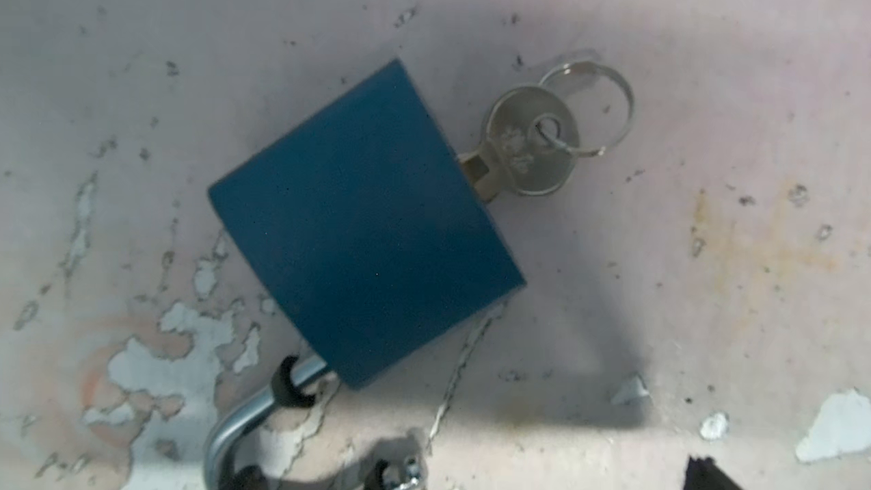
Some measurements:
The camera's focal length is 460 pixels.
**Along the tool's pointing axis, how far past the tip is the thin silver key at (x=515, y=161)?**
Approx. 2.2 cm.

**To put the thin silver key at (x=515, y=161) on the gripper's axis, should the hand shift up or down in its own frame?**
Up.

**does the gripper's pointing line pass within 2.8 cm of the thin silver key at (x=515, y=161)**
No.

